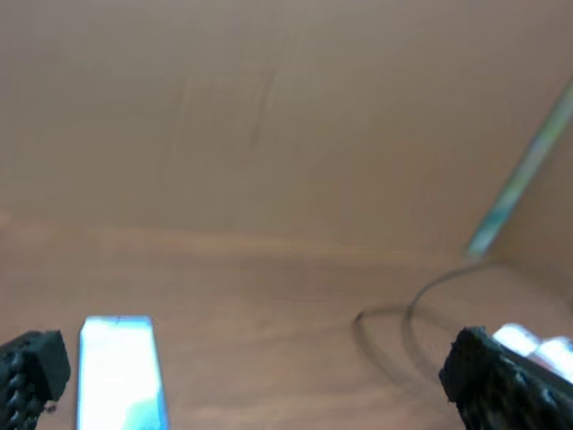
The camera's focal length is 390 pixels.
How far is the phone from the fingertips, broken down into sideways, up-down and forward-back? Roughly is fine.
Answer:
left 110 mm, down 239 mm and forward 176 mm
